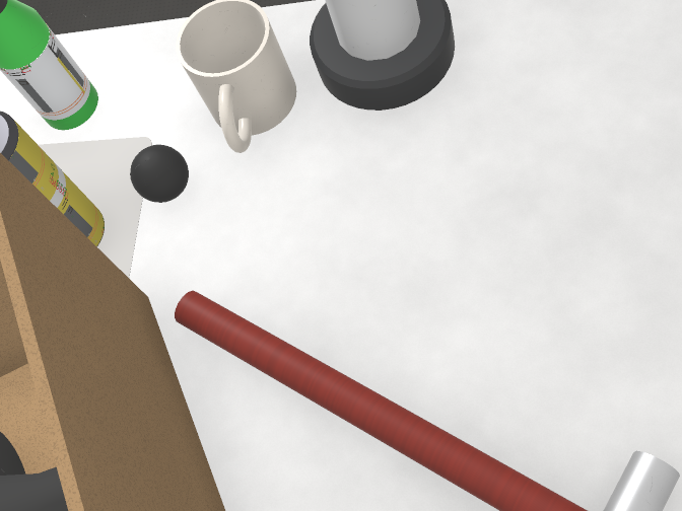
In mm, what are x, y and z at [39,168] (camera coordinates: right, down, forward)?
(-198, -57, 594)

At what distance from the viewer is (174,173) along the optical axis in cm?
65.5

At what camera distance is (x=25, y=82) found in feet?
2.228

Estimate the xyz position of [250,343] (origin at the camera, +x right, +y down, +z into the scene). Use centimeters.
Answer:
(-5.9, 5.7, 59.1)

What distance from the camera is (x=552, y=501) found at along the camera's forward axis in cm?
51.2

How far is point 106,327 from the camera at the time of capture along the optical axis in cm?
51.1

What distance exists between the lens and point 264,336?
23.38 inches

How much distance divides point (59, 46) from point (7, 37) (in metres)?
0.049

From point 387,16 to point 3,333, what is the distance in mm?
335

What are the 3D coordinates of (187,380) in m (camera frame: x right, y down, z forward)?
(-0.105, 0.085, 0.618)

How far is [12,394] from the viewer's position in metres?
0.638

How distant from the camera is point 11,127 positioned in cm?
57.2

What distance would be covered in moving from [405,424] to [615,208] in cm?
20.3

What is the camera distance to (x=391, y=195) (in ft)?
2.120

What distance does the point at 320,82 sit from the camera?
27.65 inches

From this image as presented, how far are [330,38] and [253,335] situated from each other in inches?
9.17
